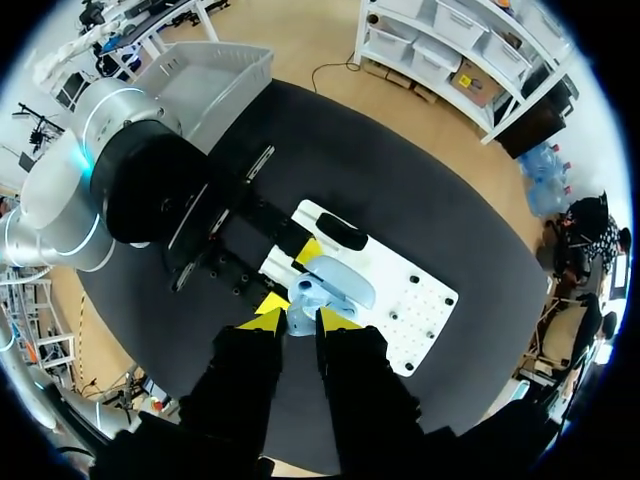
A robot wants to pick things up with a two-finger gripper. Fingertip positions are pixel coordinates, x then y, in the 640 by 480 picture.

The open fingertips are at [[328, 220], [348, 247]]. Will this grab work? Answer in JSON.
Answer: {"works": false, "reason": "too_narrow"}

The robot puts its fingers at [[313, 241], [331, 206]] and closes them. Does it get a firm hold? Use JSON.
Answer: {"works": true}

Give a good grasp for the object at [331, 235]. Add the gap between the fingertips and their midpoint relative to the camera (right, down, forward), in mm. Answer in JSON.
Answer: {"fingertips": [[330, 249], [348, 218]], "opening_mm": 49, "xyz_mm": [43, 0, 282]}

